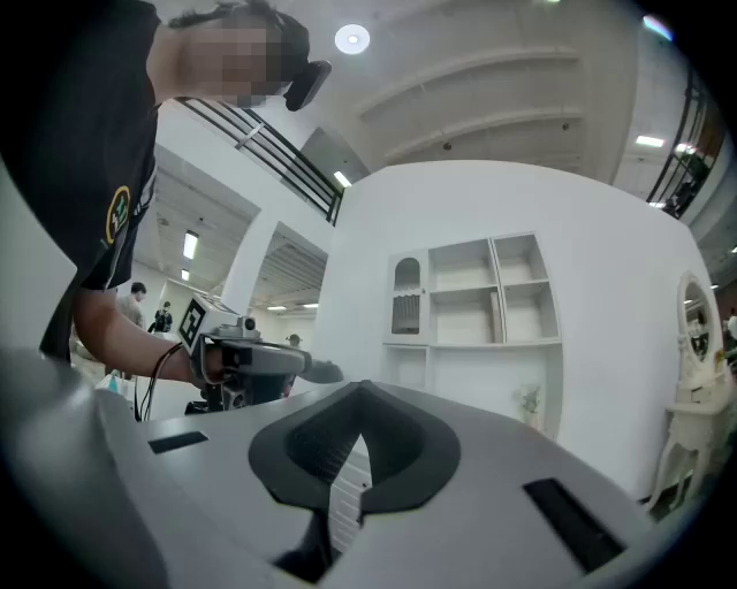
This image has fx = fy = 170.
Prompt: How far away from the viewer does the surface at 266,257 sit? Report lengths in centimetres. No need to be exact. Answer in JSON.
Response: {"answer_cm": 283}

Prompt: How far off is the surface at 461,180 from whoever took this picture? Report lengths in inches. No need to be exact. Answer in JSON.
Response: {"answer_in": 59}

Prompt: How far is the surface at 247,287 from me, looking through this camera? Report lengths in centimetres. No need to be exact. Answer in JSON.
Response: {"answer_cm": 133}

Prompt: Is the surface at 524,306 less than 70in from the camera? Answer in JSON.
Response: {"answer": true}

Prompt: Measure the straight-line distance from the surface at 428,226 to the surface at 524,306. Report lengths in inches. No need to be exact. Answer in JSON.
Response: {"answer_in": 41}

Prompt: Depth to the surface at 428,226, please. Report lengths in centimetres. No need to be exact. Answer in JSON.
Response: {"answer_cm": 151}

